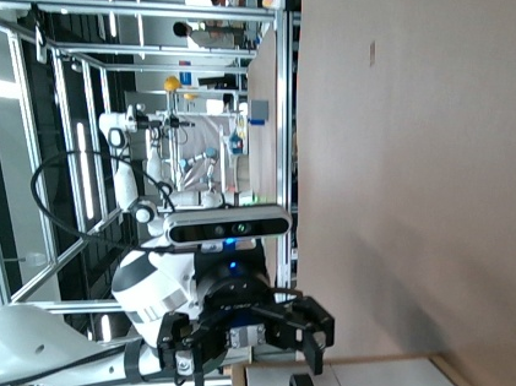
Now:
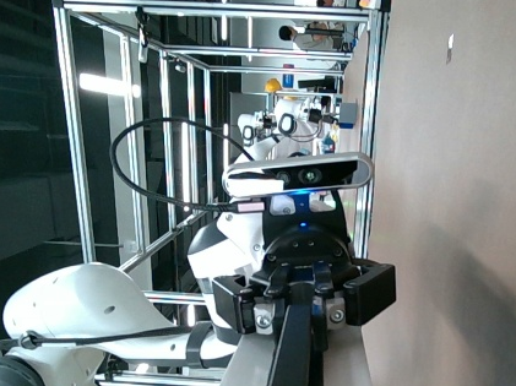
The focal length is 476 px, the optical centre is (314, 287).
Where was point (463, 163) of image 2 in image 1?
[396, 152]
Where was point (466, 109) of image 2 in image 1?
[394, 105]
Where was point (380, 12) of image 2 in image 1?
[285, 12]
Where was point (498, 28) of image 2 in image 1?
[418, 38]
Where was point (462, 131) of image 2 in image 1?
[392, 124]
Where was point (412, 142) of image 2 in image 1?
[339, 136]
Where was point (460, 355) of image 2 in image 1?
[408, 314]
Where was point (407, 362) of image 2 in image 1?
[354, 333]
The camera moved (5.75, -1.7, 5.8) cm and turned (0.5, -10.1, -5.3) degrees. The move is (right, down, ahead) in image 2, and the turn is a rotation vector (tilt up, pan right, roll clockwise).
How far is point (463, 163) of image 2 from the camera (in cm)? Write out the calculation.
Same point in image 1: (396, 152)
Lens distortion: small
Without the rotation = (396, 152) rotated by (-0.5, 10.1, 5.3) degrees = (498, 162)
Shift in x = 498 − 463 = 35 px
Pixels from centre = 498 − 314 = 184 px
Depth = (focal length × move right − pixels from centre × move ahead) / shift = (476 × 5.75 − 184 × 5.8) / 35 = (2737 − 1067.2) / 35 = 1669.8 / 35 = 47.7 cm
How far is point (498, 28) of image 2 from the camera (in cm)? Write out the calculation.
Same point in image 1: (418, 38)
Lens distortion: small
Without the rotation = (418, 38) rotated by (-0.5, 10.1, 5.3) degrees = (534, 43)
Shift in x = 534 − 498 = 36 px
Pixels from centre = 534 − 314 = 220 px
Depth = (focal length × move right − pixels from centre × move ahead) / shift = (476 × 5.75 − 220 × 5.8) / 36 = (2737 − 1276) / 36 = 1461 / 36 = 40.6 cm
